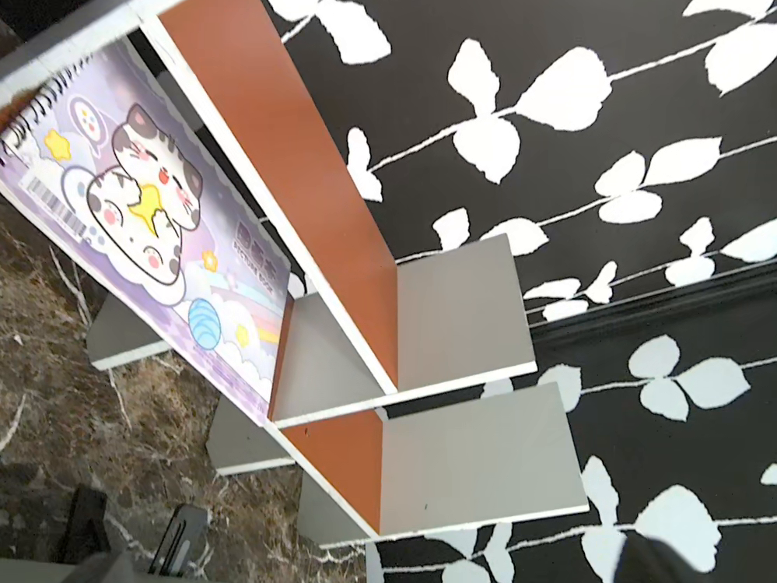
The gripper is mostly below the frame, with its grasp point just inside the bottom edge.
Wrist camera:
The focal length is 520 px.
What's the sideways correction so the jaws line up with the cartoon-cat notebook?
a. right 180 mm
b. left 180 mm

b

The cartoon-cat notebook — depth?
a. 558 mm
b. 856 mm
c. 238 mm
d. 364 mm

d

